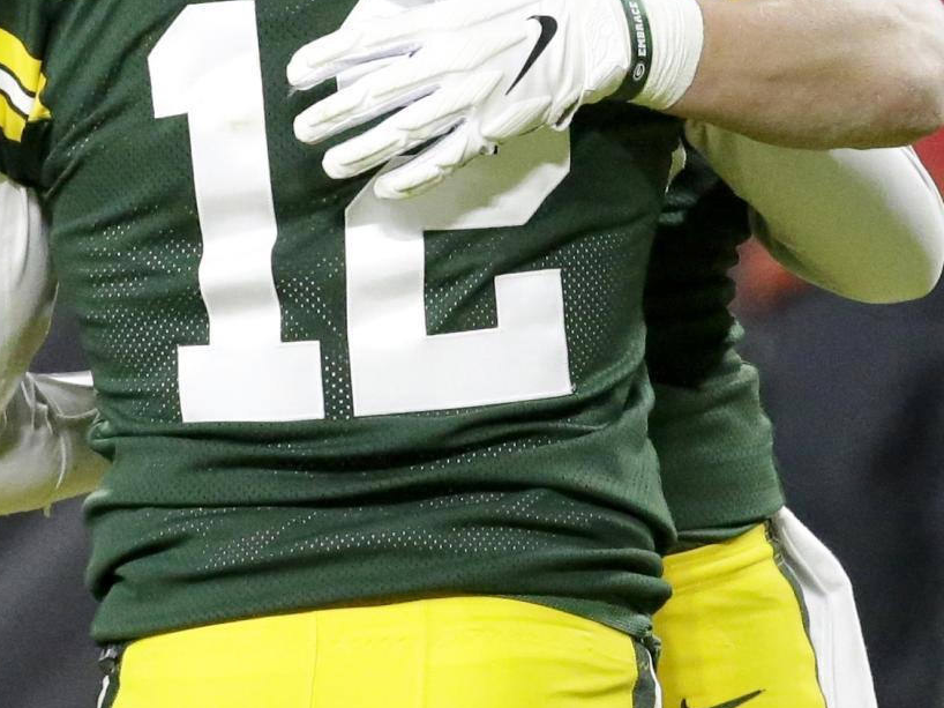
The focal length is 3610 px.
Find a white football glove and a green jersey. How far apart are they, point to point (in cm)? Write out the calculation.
White football glove: pixel (477, 64), depth ≈ 230.5 cm
Green jersey: pixel (287, 270), depth ≈ 236.6 cm
Offset across the image ≈ 18.4 cm
Depth offset = 236.6 − 230.5 = 6.1 cm
Straight-line distance = √(offset across the image² + depth offset²) = √(18.4² + 6.1²) = 19.4 cm
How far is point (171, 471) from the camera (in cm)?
238.1
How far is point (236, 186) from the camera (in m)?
2.371
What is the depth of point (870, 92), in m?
2.451
